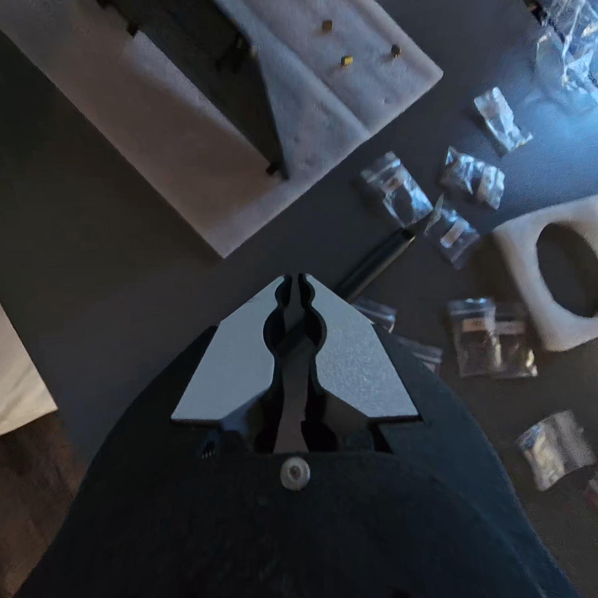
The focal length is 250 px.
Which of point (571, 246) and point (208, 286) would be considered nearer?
point (208, 286)

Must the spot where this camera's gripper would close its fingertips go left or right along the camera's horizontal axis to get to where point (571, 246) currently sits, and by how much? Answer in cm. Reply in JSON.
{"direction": "right", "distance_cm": 26.3}

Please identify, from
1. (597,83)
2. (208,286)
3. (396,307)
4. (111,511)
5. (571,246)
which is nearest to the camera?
(111,511)

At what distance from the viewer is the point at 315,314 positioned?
101mm

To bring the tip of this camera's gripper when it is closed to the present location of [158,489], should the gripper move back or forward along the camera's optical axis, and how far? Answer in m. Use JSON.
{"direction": "back", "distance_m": 0.105}

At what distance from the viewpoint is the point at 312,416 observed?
0.581 feet

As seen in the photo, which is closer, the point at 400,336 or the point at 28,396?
the point at 400,336

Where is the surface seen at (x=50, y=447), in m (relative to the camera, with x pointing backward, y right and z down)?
(-0.992, -0.981, 0.585)

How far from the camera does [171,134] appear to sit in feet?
0.64

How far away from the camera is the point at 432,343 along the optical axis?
0.20 metres

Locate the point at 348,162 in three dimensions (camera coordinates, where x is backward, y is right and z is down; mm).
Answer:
(-217, 43, -118)

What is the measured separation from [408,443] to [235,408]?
4.3 centimetres

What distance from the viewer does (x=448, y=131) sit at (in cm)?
24.0

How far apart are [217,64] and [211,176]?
0.329 feet

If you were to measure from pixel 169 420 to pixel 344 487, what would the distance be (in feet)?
0.15

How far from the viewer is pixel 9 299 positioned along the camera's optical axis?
162 mm

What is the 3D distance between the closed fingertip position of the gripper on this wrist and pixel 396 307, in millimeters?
95

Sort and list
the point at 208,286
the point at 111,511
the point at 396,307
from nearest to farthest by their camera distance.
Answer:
the point at 111,511 → the point at 208,286 → the point at 396,307

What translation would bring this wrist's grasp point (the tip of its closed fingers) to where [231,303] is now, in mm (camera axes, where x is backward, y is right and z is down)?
(-29, -47, 17)

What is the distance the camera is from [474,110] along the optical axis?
0.820 ft

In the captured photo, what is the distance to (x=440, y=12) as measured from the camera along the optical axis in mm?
264

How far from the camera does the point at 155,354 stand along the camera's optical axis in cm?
16.9

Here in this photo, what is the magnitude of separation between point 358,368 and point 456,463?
3.1 centimetres

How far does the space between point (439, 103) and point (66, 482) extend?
1572 millimetres

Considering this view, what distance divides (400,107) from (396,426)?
0.28 meters

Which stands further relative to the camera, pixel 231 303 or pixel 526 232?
pixel 526 232

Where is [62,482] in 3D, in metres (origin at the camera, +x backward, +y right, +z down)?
(-0.981, -0.925, 0.719)
